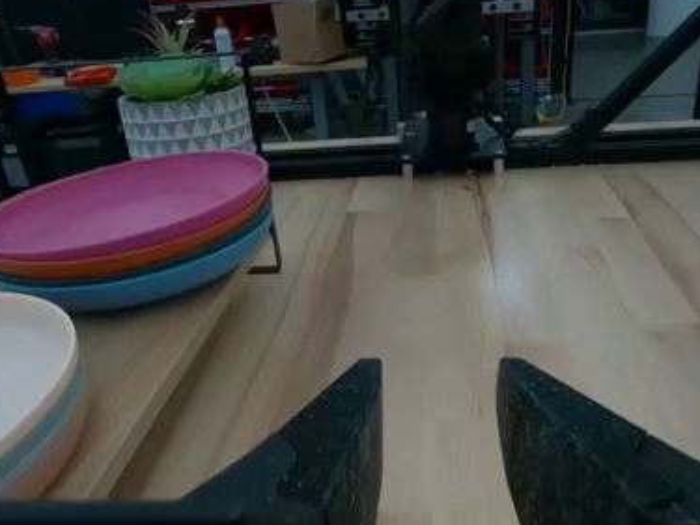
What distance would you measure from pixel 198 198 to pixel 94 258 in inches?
5.25

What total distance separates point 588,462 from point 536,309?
0.38m

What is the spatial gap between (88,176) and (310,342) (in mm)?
237

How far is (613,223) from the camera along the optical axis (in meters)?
0.56

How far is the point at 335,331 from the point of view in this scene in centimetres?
43.1

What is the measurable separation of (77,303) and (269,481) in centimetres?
33.8

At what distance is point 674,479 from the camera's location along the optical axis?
0.06 meters

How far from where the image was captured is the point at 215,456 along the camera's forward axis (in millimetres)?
331

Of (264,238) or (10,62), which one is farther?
(10,62)

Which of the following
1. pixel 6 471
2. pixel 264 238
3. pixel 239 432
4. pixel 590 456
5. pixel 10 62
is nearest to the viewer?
pixel 590 456

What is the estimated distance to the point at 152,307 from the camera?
39.9 centimetres

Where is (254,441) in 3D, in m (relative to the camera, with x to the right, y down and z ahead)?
(-0.053, 0.100, 0.338)

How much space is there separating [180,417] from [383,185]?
1.366 feet

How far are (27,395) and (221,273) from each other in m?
0.14

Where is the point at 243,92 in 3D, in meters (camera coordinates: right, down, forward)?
(-0.113, -0.182, 0.666)

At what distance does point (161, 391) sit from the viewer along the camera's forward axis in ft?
1.05

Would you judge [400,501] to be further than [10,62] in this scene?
No

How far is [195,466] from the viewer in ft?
1.07

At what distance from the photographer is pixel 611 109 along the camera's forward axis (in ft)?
2.28

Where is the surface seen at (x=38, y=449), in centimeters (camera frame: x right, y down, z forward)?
(-12.4, 7.5, 24.6)

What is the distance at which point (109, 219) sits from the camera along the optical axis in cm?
47.6

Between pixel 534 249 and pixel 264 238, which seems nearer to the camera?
pixel 264 238

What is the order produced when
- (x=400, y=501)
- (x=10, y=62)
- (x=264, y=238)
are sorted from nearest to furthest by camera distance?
(x=400, y=501), (x=264, y=238), (x=10, y=62)
